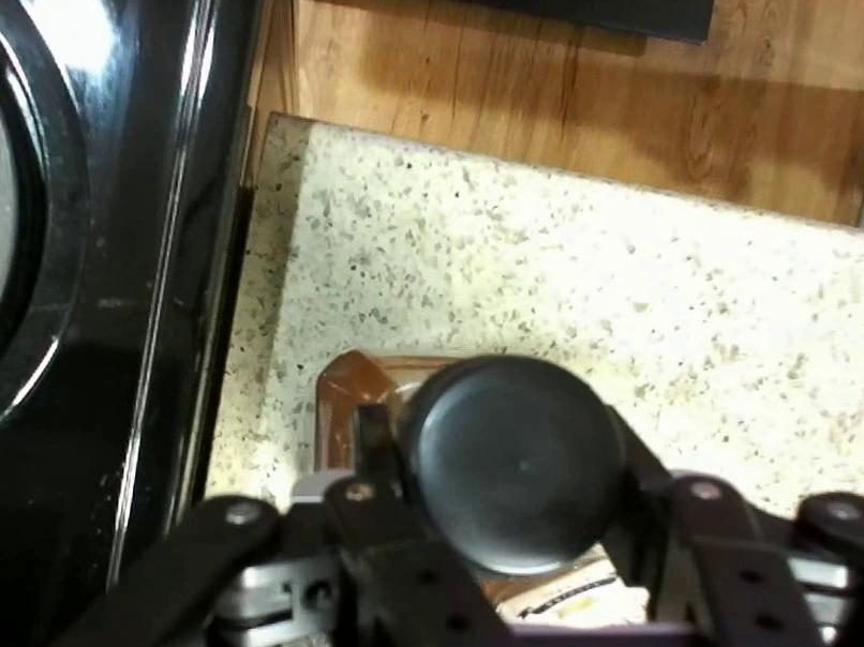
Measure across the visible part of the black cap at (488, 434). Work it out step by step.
Real span: about 4.3 cm
Opposite edges: (430, 376), (596, 542)
Span in the image = sqrt((596 - 430)^2 + (542 - 376)^2) = 235 px
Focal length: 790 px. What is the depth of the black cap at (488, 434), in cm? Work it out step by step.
Distance = focal length * real span / span in the image = 790 * 4.3 / 235 = 14.5 cm
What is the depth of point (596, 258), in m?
0.355
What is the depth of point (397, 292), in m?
0.351
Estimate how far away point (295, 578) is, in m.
0.117
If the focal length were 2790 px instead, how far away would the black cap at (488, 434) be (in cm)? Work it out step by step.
Distance = focal length * real span / span in the image = 2790 * 4.3 / 235 = 51.1 cm
